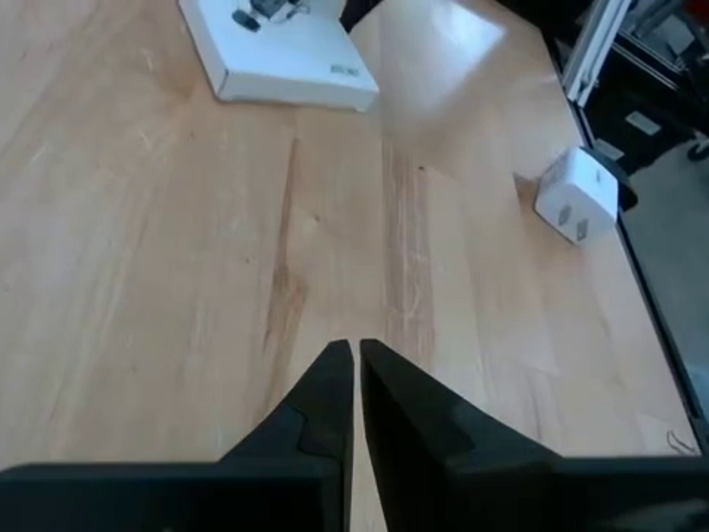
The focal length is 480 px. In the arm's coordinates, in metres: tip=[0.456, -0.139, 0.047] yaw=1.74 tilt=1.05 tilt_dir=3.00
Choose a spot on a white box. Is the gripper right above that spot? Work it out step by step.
White box: at (293, 64)
Where the gripper would land: (267, 416)
Offset right in the image ≈ -0.005 m (as if seen from straight overhead; perspective puts the point's pixel right of the landing spot)
Offset up in the image ≈ 0.153 m
Image right, in the arm's axes = (cos(yaw), sin(yaw)) = (cos(1.74), sin(1.74)) = (-0.168, 0.986)
Image up, in the arm's axes = (-sin(yaw), cos(yaw)) = (-0.986, -0.168)
Move = offset right × image right + offset up × image up = -0.005 × (-0.168, 0.986) + 0.153 × (-0.986, -0.168) = (-0.150, -0.031) m
Target = tip + move = (0.456, -0.139) + (-0.150, -0.031) = (0.306, -0.170) m
Length of the move = √((-0.150)² + (-0.031)²) = 0.153 m
Lined up (within 0.02 m)? 0.153 ≥ 0.02, so no
